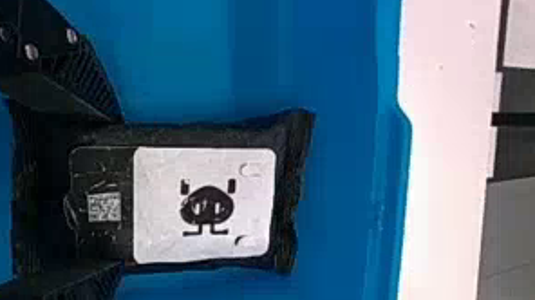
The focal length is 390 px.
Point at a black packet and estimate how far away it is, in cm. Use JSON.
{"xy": [168, 199], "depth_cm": 17.4}
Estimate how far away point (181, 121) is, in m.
0.209
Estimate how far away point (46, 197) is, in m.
0.163
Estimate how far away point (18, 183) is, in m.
0.163
